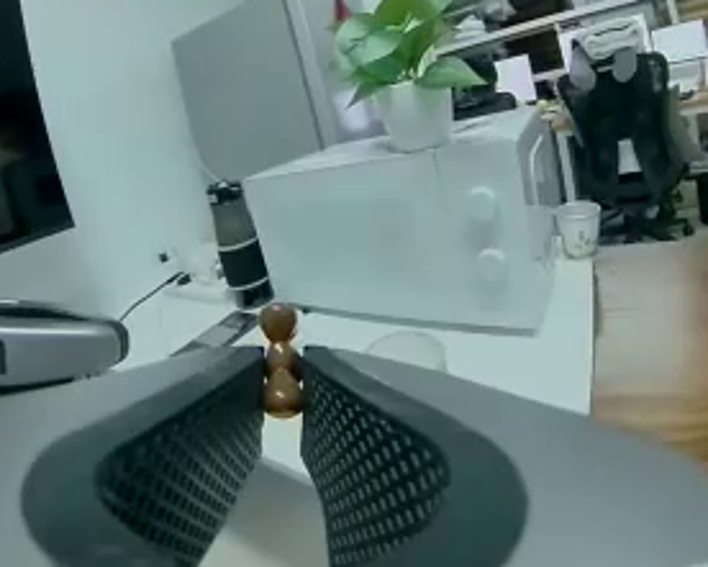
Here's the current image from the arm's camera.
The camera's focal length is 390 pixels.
Query: How far do you reckon the spot at pixel (514, 83) is from the spoon at (278, 357) in centimeters?
Result: 289 centimetres
Query: depth from camera for the spot at pixel (375, 514)
Give it in centimeters.
Result: 8 centimetres
Query: I want the one farther from the camera, the spoon at (278, 357) or the spot at pixel (637, 137).
Result: the spot at pixel (637, 137)
Query: The spot at pixel (606, 173) vs the spot at pixel (170, 414): is the first one farther from the camera? Write 1 for yes and 0 for no.
Result: 1
Query: Give an estimate of the distance between the spot at pixel (170, 414) and the spot at pixel (227, 168). Give it in centimeters.
Result: 126 centimetres
